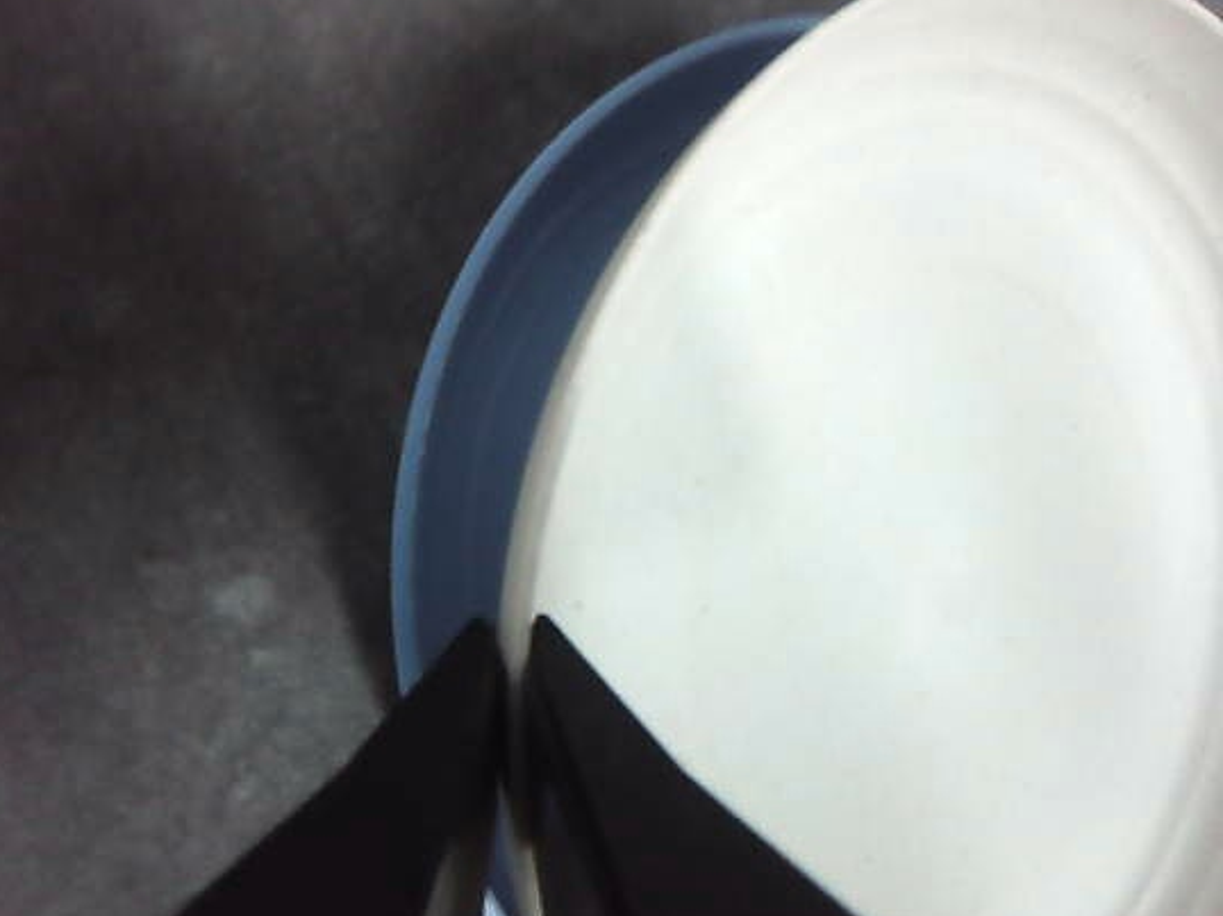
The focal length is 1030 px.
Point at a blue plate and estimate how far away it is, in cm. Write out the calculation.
Position in the image: (498, 401)
Opposite edges: (393, 607), (691, 44)
Size in pixels = sqrt((691 - 393)^2 + (607 - 44)^2) = 637 px
Real size ≈ 10.8 cm
Depth = focal length * real size / size in pixels = 1030 * 10.8 / 637 = 17.5 cm
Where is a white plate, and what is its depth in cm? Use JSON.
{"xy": [871, 496], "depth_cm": 16.6}
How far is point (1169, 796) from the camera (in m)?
0.193
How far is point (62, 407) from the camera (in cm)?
16.0
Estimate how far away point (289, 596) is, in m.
0.173
